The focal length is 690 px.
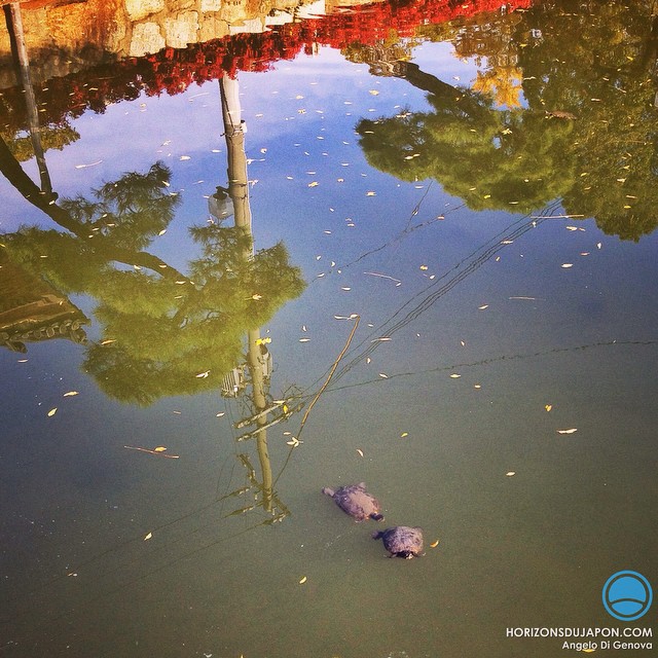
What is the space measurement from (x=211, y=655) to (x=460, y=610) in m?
1.08

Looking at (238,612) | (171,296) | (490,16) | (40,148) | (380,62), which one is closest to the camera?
(238,612)

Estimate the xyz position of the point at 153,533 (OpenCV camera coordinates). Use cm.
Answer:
(-87, 101, 345)

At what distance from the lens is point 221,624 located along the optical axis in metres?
3.02

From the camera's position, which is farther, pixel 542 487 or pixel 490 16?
pixel 490 16

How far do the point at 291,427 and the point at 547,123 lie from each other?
542 centimetres

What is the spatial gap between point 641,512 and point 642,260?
2736 millimetres

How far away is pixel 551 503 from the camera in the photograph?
137 inches

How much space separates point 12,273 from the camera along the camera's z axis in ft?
18.4

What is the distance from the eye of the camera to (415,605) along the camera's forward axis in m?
3.06

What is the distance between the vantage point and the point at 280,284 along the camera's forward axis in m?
5.40

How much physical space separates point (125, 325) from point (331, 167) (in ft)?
10.6

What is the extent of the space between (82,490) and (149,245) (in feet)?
9.20

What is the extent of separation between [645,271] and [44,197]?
553cm

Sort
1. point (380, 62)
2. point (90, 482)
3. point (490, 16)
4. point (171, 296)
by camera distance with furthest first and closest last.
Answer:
point (490, 16) > point (380, 62) > point (171, 296) > point (90, 482)

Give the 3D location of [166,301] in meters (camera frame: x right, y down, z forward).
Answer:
(-1.25, -0.21, 5.31)

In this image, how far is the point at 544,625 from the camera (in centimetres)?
295

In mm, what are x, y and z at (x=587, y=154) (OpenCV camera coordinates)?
(2661, -1793, 7148)

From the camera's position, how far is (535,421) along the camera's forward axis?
3990 mm

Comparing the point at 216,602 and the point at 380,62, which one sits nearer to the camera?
the point at 216,602

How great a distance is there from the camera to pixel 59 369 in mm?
4672

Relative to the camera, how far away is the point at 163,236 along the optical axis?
20.1ft

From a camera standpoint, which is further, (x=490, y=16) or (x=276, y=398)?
(x=490, y=16)
